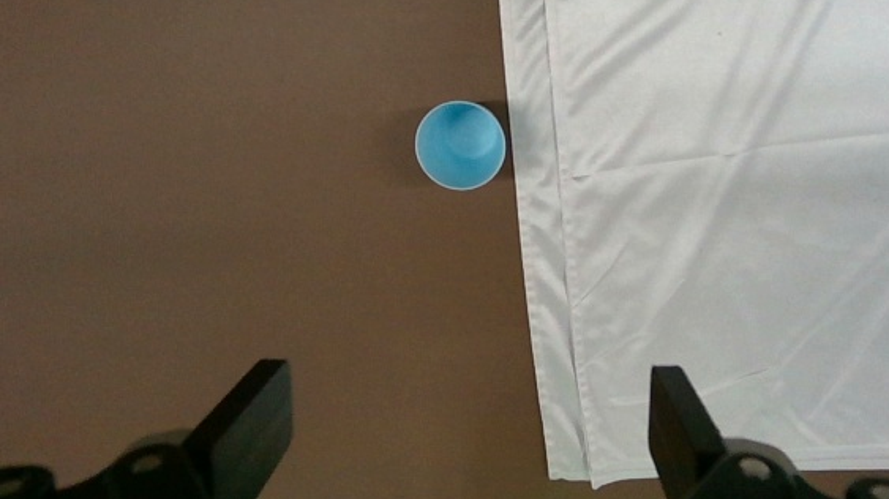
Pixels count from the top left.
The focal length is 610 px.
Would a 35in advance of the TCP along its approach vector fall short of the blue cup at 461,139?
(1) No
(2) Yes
1
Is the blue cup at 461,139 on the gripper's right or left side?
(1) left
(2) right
1
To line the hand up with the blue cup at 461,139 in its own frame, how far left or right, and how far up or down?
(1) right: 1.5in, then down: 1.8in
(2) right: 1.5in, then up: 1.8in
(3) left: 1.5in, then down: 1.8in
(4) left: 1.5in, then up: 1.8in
4
